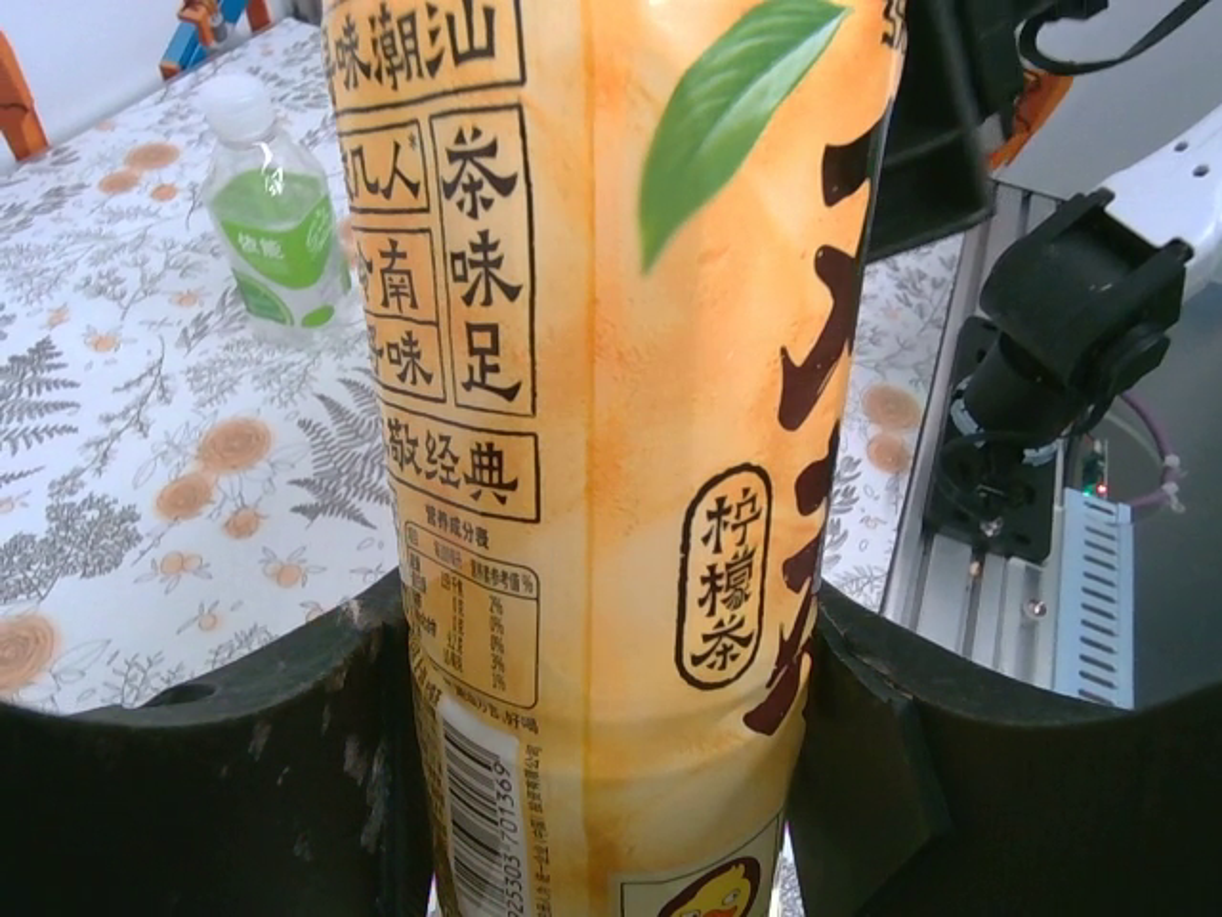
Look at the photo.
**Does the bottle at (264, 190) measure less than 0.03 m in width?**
nope

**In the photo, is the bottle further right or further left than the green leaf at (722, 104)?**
left

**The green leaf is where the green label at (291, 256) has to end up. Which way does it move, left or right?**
right

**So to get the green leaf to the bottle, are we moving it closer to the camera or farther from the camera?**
farther

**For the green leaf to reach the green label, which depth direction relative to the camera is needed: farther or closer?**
farther

